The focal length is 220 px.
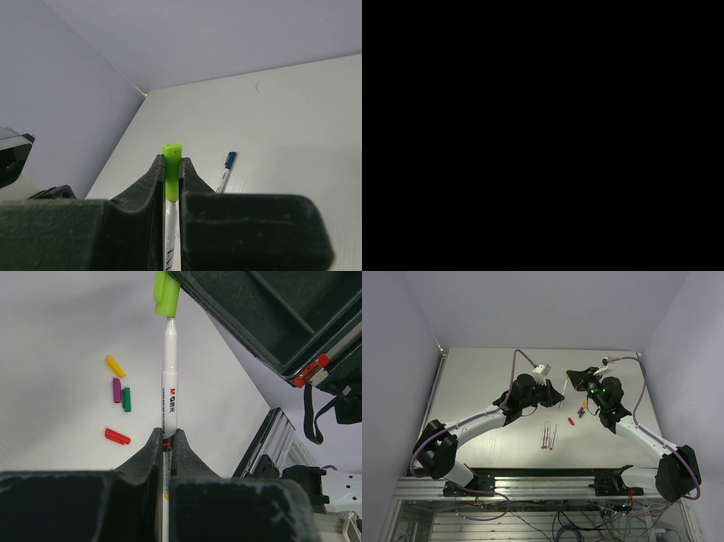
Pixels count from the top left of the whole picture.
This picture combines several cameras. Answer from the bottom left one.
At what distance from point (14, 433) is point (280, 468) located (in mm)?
573

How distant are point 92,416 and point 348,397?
1.024 ft

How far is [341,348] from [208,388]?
1.334 ft

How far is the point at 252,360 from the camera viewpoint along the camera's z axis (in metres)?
0.655

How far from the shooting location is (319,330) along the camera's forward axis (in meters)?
0.107

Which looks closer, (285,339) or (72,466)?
(285,339)

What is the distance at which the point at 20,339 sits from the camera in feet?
1.012

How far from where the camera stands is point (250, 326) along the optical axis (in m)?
0.112

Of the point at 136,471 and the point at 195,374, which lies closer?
the point at 136,471

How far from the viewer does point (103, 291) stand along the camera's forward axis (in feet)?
1.386

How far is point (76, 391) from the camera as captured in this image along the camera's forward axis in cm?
33.2

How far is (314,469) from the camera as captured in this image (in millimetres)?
396

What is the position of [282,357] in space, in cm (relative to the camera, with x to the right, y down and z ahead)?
(5.3, -2.7, 11.6)

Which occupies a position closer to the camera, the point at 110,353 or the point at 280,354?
the point at 280,354

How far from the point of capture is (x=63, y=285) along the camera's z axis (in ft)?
1.227

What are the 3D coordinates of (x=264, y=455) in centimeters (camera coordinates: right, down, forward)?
(21.1, 11.8, 54.9)

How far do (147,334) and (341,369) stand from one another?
399mm

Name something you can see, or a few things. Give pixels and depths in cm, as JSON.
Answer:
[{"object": "red cap", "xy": [117, 436], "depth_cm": 34.2}, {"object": "purple cap", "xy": [116, 390], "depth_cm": 36.6}, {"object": "white pen", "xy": [170, 389], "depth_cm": 12.5}, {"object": "yellow cap", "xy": [114, 365], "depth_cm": 37.8}, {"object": "lime-green cap", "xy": [167, 293], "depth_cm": 10.8}, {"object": "dark green cap", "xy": [125, 399], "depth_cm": 37.1}]
